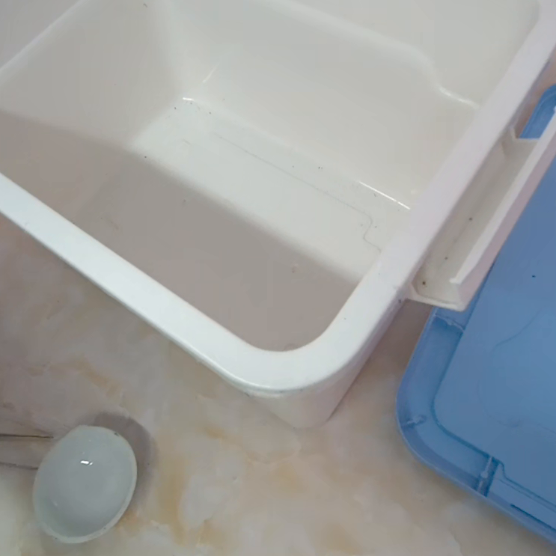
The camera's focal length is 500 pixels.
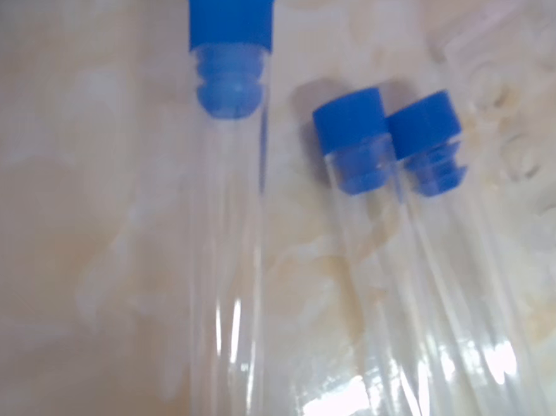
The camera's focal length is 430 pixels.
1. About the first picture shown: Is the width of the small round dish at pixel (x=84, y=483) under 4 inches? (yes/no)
yes
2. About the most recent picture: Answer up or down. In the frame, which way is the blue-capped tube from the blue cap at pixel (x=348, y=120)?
down
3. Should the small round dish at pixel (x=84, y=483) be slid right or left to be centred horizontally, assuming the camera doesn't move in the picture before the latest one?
right
